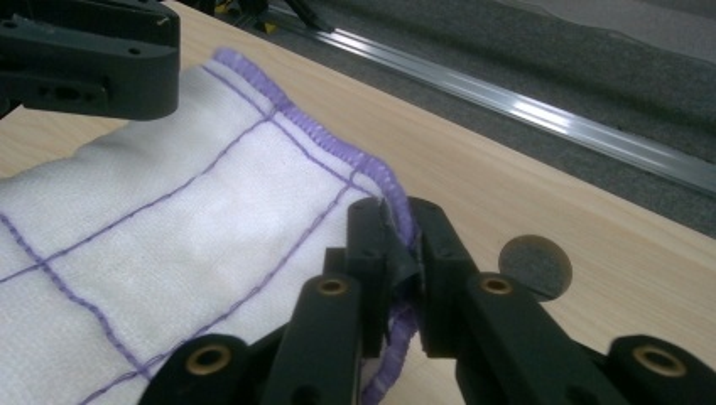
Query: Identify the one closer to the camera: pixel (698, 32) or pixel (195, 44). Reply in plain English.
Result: Should be pixel (195, 44).
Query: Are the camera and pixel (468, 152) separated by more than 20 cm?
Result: yes
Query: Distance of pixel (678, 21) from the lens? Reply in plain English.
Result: Roughly 116.1 cm from the viewpoint.
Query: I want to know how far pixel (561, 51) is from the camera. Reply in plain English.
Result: That's 116.7 cm.
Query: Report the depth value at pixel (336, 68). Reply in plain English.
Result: Approximately 126.7 cm.
